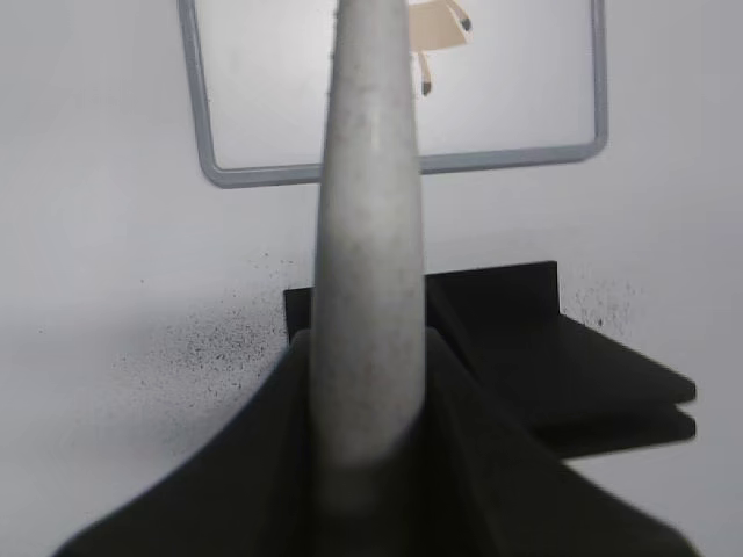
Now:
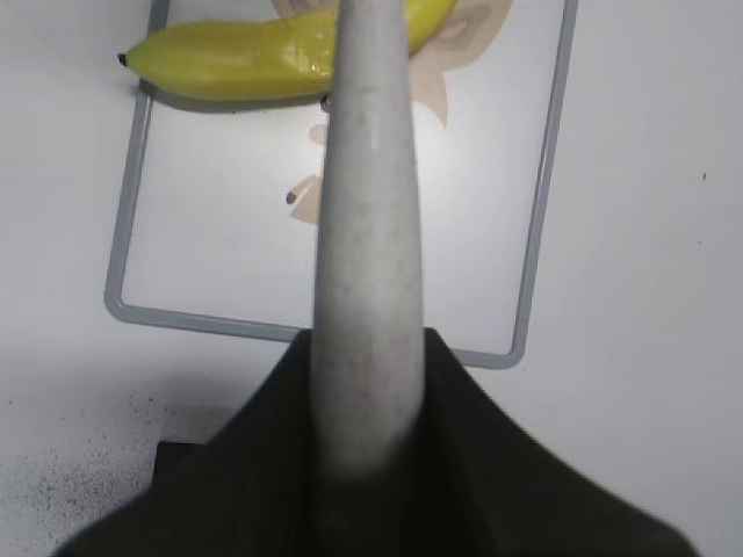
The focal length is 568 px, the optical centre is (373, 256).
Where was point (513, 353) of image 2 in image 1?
[597, 139]
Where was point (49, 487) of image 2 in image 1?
[197, 349]
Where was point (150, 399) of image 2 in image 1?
[265, 254]
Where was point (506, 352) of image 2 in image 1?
[589, 140]
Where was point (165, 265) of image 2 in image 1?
[247, 123]
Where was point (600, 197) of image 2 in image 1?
out of view
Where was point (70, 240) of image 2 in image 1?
[153, 118]
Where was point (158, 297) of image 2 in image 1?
[249, 156]
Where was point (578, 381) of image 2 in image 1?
[664, 157]
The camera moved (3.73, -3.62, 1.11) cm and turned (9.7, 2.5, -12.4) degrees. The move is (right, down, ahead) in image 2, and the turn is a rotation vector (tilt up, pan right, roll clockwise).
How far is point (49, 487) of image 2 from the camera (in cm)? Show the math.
Same point in image 1: (197, 349)
Lens distortion: small
Without the rotation = (197, 349) rotated by (-9.7, -2.5, 12.4) degrees = (135, 407)
Disparity in x = 135 - 49 = 86 px
Pixels from centre = 135 - 373 = -238 px
Depth = (focal length * move right - pixels from centre * move ahead) / disparity = (568 * 3.73 - (-238) * 1.11) / 86 = (2118.64 - (-264.18)) / 86 = 2382.82 / 86 = 27.7 cm
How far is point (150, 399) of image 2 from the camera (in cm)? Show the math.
Same point in image 1: (265, 254)
Lens distortion: small
Without the rotation = (265, 254) rotated by (-9.7, -2.5, 12.4) degrees = (230, 324)
Disparity in x = 230 - 150 = 80 px
Pixels from centre = 230 - 373 = -143 px
Depth = (focal length * move right - pixels from centre * move ahead) / disparity = (568 * 3.73 - (-143) * 1.11) / 80 = (2118.64 - (-158.73)) / 80 = 2277.37 / 80 = 28.5 cm
